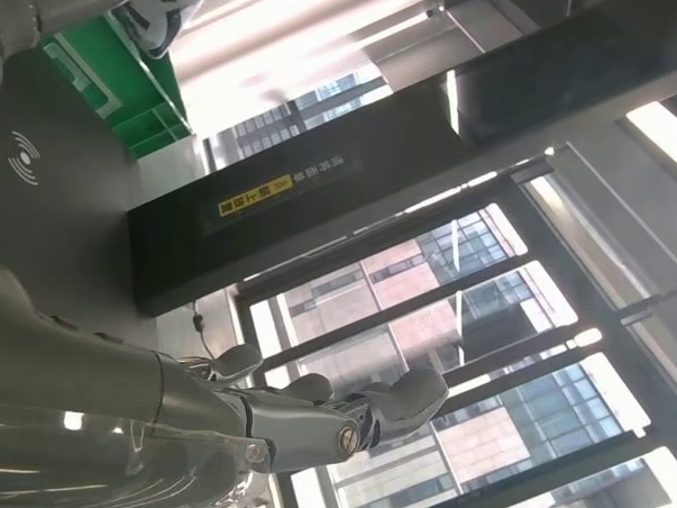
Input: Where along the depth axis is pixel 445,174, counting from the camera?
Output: 53.8 centimeters.
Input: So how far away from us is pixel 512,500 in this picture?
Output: 259.7 centimeters.
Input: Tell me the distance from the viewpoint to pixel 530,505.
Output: 258.5 centimeters.
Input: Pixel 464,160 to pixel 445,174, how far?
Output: 2.6 centimeters.
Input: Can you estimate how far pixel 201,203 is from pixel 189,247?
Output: 6.1 centimeters.
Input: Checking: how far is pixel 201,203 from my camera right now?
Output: 57.6 centimeters.
